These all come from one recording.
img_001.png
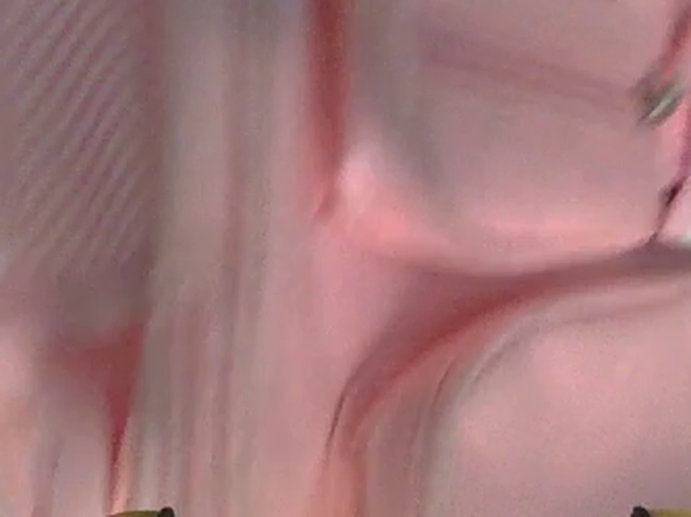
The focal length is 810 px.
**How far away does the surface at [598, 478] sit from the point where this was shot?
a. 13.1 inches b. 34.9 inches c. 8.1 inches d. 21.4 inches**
c. 8.1 inches

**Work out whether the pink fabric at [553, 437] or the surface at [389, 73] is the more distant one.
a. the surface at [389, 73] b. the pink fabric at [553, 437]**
b. the pink fabric at [553, 437]

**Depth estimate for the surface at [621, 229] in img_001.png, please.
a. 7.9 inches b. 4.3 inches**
a. 7.9 inches

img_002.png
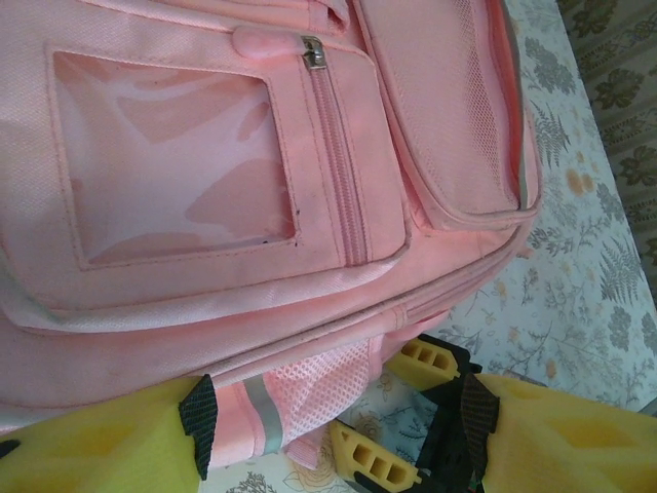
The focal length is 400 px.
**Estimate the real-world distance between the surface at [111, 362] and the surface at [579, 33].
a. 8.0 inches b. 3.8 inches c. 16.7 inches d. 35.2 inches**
d. 35.2 inches

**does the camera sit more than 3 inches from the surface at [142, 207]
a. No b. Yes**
b. Yes

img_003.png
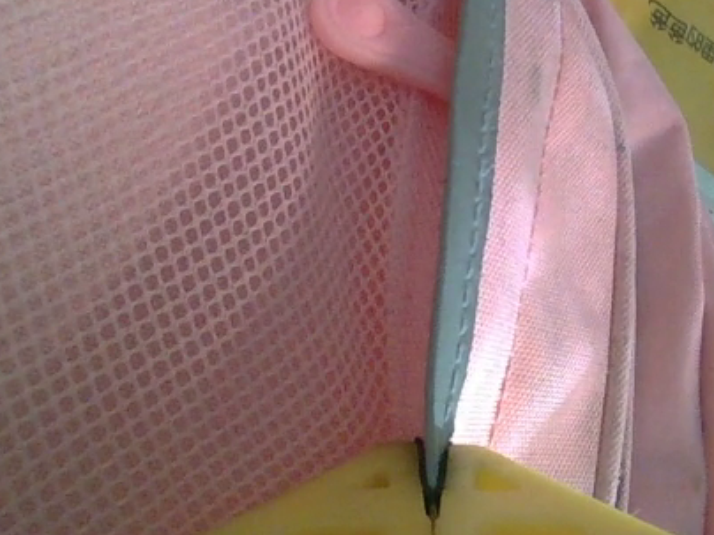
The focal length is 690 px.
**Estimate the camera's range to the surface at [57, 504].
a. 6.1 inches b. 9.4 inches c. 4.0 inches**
c. 4.0 inches

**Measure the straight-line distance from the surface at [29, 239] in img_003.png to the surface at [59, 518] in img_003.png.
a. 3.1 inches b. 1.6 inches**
b. 1.6 inches

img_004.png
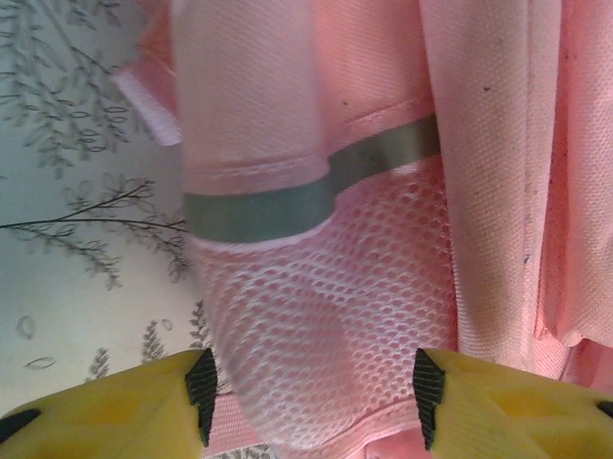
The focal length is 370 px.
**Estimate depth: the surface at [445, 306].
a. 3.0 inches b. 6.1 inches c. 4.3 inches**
c. 4.3 inches

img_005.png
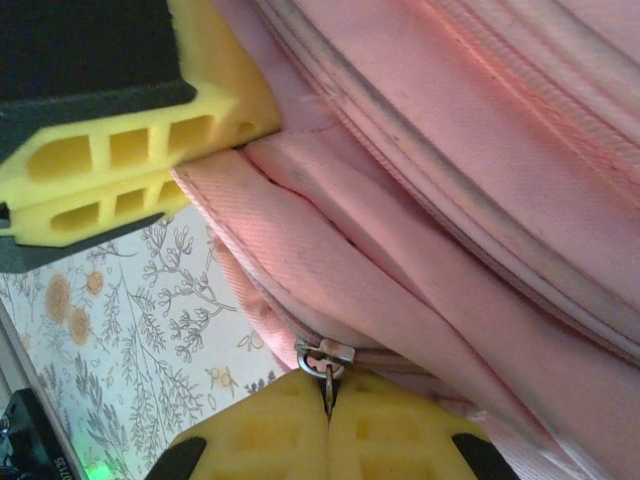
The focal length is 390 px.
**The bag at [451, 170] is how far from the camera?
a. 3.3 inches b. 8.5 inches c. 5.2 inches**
a. 3.3 inches

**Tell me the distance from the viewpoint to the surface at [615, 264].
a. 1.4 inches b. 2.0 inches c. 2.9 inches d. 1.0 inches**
c. 2.9 inches

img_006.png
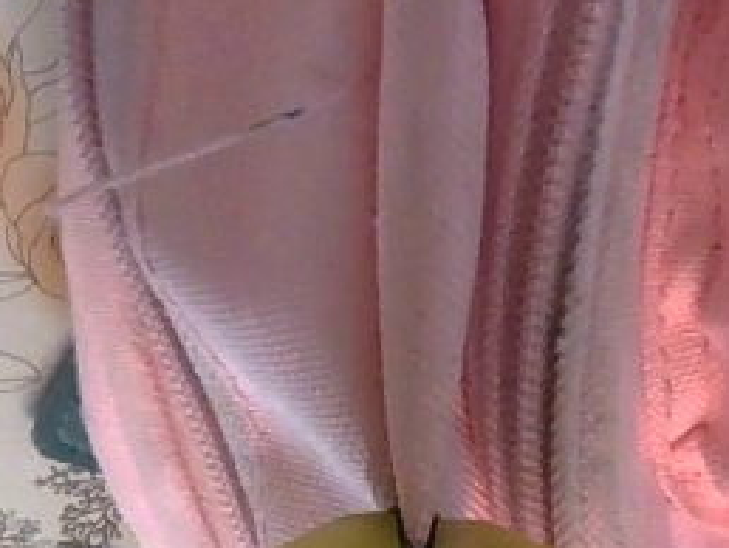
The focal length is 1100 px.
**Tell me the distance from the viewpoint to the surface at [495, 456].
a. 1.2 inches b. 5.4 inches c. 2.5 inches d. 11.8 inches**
b. 5.4 inches

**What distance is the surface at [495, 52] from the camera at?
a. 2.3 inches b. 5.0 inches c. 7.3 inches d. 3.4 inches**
b. 5.0 inches

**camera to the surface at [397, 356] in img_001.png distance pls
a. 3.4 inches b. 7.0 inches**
b. 7.0 inches

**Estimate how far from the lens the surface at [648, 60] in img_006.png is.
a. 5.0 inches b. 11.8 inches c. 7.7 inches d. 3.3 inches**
a. 5.0 inches

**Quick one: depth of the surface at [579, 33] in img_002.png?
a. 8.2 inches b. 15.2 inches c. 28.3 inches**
c. 28.3 inches

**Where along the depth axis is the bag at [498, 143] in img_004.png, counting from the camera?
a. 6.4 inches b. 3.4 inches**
b. 3.4 inches

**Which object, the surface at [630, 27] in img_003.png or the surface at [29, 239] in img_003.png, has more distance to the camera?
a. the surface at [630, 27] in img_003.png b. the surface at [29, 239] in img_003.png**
a. the surface at [630, 27] in img_003.png

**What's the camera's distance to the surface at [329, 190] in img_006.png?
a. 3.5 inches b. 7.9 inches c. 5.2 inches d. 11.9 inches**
c. 5.2 inches

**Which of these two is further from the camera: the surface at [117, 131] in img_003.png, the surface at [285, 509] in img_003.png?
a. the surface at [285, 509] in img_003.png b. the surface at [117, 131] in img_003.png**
b. the surface at [117, 131] in img_003.png

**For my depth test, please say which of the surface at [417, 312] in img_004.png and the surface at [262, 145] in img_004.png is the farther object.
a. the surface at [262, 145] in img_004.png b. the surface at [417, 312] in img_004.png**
b. the surface at [417, 312] in img_004.png

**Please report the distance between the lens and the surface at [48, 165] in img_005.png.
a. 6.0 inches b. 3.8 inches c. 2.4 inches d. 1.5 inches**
c. 2.4 inches

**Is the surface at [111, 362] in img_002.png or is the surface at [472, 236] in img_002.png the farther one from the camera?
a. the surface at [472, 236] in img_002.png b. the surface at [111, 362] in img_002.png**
a. the surface at [472, 236] in img_002.png

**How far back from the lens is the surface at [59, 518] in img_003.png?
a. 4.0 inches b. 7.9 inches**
a. 4.0 inches

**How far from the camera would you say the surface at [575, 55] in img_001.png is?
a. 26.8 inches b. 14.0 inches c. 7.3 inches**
c. 7.3 inches

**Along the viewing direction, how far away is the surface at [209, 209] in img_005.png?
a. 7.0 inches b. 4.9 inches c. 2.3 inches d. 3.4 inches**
d. 3.4 inches

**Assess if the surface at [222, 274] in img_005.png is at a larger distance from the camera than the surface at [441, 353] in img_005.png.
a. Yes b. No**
a. Yes

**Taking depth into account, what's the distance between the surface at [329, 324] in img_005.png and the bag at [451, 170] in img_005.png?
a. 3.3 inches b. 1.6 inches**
b. 1.6 inches

